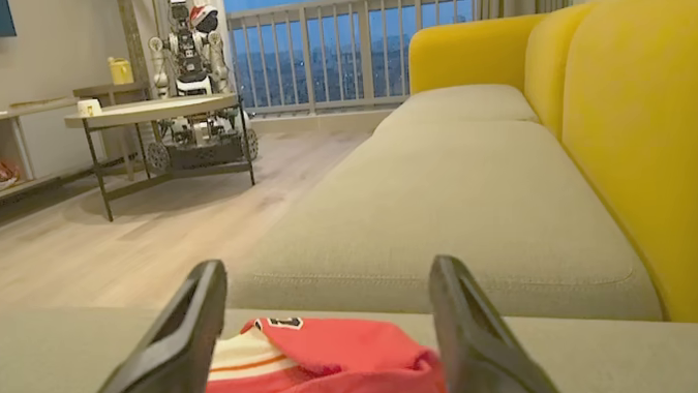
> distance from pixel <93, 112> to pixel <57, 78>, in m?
Roughly 1.019 m.
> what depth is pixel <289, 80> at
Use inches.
Roughly 148.5 in.
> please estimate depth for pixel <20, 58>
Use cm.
Roughly 255.9 cm.
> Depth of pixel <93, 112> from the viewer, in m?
Roughly 2.031 m.
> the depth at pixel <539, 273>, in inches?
Roughly 23.7 in.
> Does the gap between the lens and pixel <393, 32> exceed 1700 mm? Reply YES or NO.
YES.
